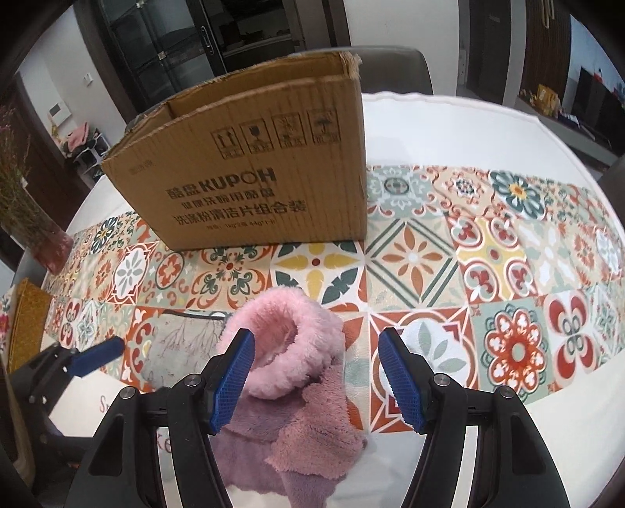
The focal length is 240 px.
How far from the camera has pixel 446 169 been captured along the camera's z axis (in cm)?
26.5

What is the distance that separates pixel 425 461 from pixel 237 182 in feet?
0.630

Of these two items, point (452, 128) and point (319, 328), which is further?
point (452, 128)

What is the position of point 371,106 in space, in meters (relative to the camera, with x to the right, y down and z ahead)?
(0.110, -0.323, 0.390)

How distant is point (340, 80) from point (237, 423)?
22.5 centimetres

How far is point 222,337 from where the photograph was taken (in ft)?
0.475

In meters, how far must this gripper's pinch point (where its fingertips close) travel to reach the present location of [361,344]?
0.067

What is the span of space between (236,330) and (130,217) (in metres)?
0.394

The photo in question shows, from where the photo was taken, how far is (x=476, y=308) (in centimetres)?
17.5

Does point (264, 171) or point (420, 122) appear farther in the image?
point (420, 122)

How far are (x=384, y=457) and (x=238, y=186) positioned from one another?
23.4 cm

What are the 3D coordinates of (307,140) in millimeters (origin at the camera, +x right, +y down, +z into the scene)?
(-5, -80, 134)

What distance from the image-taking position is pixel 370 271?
0.694 ft

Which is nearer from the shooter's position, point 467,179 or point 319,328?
point 319,328

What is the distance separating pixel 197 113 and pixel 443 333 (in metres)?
0.240

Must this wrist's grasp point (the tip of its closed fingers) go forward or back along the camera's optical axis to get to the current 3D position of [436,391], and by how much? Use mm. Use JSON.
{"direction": "back", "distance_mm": 60}

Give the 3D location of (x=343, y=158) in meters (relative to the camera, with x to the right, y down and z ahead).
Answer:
(0.018, -0.073, 0.145)

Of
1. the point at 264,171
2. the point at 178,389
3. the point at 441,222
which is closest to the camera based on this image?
the point at 178,389

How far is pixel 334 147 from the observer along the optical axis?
0.137 meters

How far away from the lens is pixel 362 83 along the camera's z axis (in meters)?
0.446

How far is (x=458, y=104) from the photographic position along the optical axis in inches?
14.66

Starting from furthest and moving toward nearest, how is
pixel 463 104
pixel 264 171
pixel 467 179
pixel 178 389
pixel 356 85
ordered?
pixel 463 104, pixel 467 179, pixel 264 171, pixel 356 85, pixel 178 389

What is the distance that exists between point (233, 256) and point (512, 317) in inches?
11.32

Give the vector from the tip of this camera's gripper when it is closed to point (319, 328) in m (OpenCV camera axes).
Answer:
(0.001, -0.002, 0.008)

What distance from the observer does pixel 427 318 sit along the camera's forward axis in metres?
0.181

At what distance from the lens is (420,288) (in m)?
0.195

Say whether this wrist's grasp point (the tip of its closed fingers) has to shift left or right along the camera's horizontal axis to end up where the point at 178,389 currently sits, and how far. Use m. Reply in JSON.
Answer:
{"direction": "left", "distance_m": 0.050}
